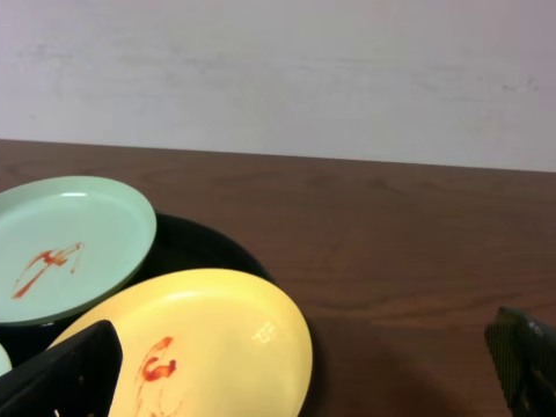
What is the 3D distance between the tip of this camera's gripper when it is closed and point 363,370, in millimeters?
211

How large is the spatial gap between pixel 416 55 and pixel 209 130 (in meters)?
0.335

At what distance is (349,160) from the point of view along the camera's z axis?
62.1 cm

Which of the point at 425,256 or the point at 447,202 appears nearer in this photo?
the point at 425,256

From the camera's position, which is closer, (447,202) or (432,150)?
(447,202)

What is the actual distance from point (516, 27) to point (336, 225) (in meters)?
0.382

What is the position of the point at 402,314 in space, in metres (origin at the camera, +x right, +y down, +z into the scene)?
(0.110, 0.093, 0.326)

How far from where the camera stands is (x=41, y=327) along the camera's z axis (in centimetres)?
29.6

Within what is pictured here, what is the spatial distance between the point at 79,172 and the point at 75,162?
0.108 feet

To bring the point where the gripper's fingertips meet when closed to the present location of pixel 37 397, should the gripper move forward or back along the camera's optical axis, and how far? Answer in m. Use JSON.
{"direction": "back", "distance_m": 0.025}

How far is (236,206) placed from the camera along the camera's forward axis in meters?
0.481

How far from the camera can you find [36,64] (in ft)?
1.910

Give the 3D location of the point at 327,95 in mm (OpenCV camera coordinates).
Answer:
(76, -173, 571)

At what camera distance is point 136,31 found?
544mm

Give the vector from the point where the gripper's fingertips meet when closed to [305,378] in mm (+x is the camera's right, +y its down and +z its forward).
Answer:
(13, 70, 136)

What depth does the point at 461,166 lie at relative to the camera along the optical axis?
0.611 meters

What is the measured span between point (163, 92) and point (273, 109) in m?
0.171

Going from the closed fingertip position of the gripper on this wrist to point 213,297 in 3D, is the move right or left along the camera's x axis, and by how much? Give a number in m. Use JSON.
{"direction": "left", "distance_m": 0.056}

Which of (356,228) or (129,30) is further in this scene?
(129,30)

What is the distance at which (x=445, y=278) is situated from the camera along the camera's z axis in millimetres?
369

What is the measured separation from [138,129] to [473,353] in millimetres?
561

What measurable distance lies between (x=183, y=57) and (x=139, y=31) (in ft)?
0.225

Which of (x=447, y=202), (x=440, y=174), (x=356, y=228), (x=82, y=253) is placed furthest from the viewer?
(x=440, y=174)

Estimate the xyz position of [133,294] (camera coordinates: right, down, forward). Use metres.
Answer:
(-0.116, 0.069, 0.307)

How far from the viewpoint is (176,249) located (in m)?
0.389

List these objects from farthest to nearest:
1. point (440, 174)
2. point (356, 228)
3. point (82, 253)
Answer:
point (440, 174) > point (356, 228) > point (82, 253)

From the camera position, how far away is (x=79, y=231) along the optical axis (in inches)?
15.09
